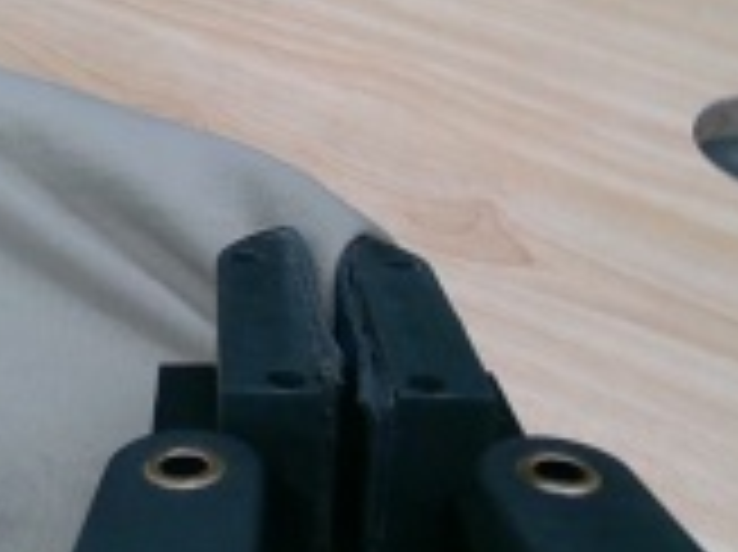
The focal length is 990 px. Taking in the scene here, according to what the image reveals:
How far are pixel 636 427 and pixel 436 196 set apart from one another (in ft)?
0.308

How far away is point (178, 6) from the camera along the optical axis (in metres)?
0.378

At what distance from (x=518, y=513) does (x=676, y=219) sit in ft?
0.813

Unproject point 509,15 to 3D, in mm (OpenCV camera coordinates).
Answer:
(51, -97, 378)

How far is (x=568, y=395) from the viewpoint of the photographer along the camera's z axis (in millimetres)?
258

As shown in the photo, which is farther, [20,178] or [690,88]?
[690,88]

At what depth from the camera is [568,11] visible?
38.1cm

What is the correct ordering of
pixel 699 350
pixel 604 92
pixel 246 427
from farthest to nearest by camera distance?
pixel 604 92
pixel 699 350
pixel 246 427

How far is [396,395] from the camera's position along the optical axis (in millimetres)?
82

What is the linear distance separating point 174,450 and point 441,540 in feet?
0.079

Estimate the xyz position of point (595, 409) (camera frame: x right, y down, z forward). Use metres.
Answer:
(0.055, 0.034, 0.255)

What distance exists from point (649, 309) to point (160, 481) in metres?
0.227

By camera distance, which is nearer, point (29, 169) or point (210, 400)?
point (210, 400)

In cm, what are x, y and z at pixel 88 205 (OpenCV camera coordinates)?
(-4.8, -1.2, 16.1)

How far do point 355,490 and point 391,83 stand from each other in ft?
0.898

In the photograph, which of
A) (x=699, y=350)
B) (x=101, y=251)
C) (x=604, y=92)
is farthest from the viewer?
(x=604, y=92)

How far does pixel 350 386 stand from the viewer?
3.68 inches

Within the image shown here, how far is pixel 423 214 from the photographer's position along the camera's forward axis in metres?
0.302

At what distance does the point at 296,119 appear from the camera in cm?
33.1

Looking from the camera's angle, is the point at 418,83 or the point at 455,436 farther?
the point at 418,83

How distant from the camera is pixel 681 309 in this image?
11.01 inches

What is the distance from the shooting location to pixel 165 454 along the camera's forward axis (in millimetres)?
74
